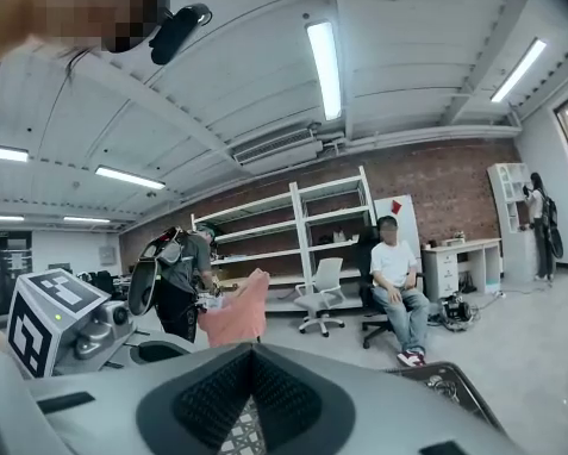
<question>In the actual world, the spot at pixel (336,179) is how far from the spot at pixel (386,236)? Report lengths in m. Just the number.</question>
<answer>1.55</answer>
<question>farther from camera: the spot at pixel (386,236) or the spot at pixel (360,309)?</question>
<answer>spot at pixel (360,309)</answer>
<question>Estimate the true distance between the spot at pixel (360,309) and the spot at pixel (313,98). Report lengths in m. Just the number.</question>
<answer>2.63</answer>
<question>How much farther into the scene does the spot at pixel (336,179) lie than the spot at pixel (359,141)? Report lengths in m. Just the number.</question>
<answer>0.39</answer>
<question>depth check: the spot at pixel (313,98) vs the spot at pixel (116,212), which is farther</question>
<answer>spot at pixel (116,212)</answer>
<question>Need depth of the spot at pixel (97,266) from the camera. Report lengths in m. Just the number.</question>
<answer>3.28</answer>
